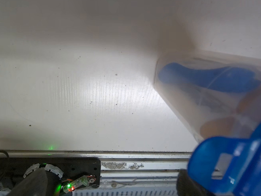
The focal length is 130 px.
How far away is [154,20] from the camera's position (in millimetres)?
169

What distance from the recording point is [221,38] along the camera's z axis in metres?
0.197

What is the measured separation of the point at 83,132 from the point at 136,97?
103 mm

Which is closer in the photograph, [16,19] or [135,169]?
[16,19]

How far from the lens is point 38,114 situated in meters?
0.184

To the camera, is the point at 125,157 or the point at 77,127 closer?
the point at 77,127

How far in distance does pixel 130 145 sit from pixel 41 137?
15.5cm

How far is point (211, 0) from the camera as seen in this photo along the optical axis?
6.88 inches

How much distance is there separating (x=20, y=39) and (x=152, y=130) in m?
0.227

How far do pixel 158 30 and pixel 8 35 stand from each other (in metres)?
0.181

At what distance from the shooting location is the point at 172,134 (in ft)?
0.828

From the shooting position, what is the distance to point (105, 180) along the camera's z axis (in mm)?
263

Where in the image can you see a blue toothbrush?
(210, 78)

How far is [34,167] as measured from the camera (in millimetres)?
197

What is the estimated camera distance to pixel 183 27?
0.181 metres

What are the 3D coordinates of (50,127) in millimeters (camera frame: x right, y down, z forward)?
(-129, 45, 197)

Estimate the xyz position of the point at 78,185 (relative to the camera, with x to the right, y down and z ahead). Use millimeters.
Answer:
(-96, 148, 228)

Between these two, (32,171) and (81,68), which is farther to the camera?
(32,171)
